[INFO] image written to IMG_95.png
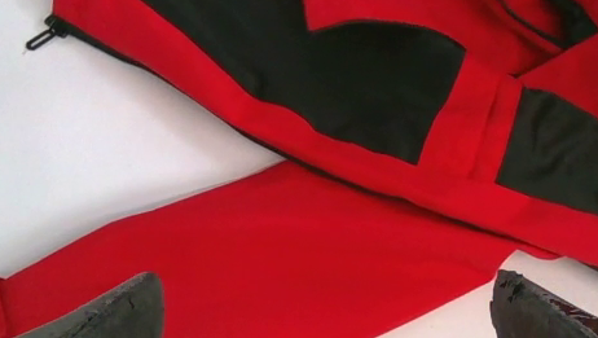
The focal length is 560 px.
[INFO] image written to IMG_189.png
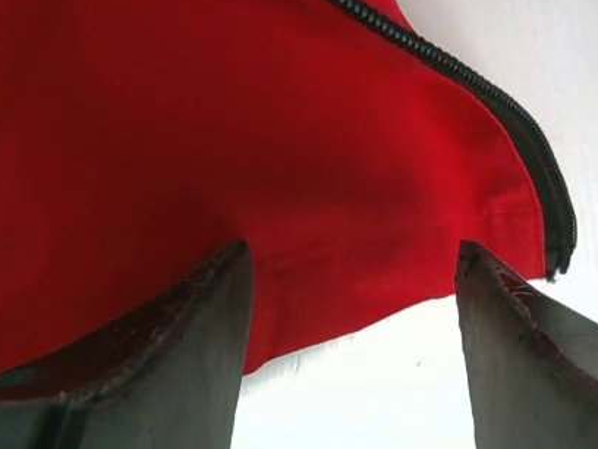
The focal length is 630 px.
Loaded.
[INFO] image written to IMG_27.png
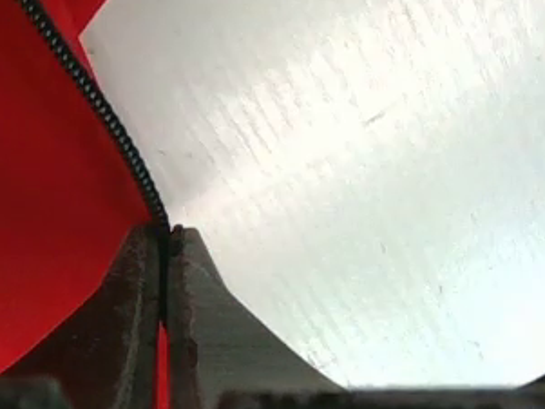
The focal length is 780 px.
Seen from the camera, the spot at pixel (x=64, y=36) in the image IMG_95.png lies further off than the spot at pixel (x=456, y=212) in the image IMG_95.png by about 7.2 centimetres.
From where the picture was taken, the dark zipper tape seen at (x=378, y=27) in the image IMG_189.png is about 14.0 centimetres away.
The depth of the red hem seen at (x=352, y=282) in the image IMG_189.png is 16.0 centimetres.
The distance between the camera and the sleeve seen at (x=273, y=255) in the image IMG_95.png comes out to 39.5 centimetres.
